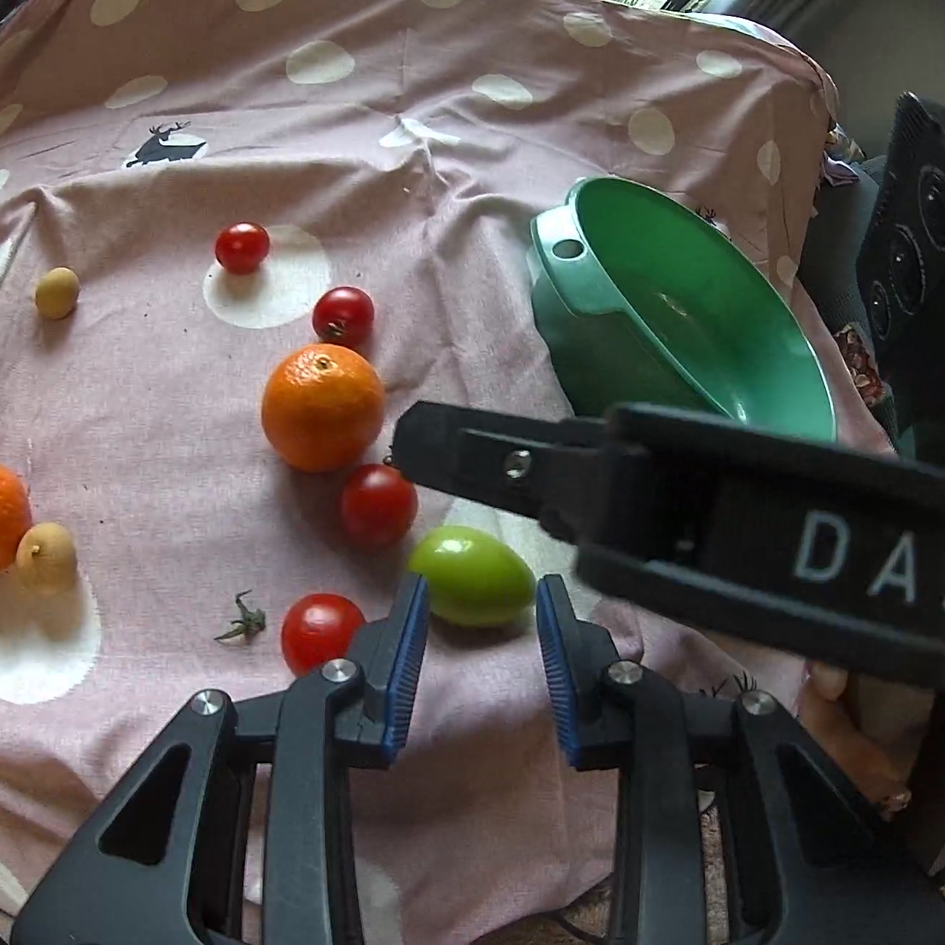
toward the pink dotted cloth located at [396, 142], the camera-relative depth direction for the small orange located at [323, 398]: farther
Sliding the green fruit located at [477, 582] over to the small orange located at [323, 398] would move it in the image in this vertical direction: up.
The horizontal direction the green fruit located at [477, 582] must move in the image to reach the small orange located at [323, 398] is left.
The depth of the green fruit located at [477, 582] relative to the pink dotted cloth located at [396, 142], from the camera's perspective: closer.
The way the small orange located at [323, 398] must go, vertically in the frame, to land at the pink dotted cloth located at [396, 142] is up.
